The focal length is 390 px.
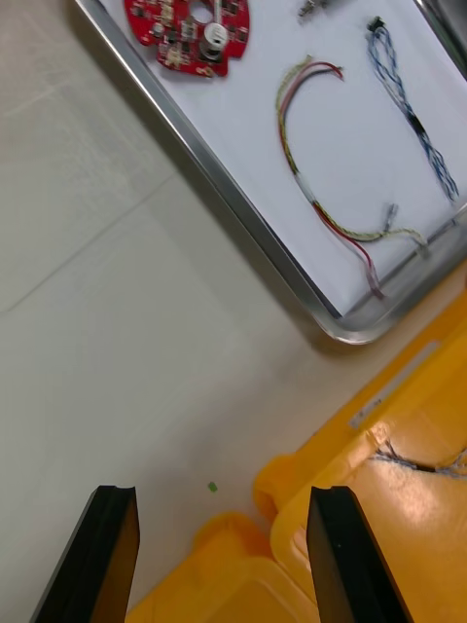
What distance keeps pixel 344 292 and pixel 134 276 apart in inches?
6.31

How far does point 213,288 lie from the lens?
0.28m

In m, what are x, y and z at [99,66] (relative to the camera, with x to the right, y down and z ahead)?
(-0.087, -0.169, 0.262)

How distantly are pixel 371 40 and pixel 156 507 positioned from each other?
390 mm

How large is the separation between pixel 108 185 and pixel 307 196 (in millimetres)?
146

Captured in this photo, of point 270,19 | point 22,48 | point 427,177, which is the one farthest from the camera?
point 427,177

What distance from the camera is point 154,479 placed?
274 mm

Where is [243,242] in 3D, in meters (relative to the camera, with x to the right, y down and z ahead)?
(0.014, -0.051, 0.285)

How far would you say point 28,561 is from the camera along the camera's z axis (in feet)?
0.85

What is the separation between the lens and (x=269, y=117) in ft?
0.93

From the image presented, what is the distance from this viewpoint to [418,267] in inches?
12.18

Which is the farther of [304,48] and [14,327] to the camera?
[304,48]

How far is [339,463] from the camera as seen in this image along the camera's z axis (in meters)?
0.23

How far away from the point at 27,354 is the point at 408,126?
0.34 meters

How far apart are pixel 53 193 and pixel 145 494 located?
218 millimetres

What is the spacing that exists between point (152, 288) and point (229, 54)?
177 millimetres

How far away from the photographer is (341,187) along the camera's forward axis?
297mm

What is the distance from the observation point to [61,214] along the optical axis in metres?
0.26

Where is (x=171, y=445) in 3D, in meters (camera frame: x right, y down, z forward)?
(-0.038, 0.097, 0.276)

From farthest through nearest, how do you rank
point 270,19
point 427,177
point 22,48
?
point 427,177 → point 270,19 → point 22,48

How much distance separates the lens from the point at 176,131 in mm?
268

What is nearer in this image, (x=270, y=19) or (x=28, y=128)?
(x=28, y=128)

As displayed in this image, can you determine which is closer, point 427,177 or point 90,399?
point 90,399
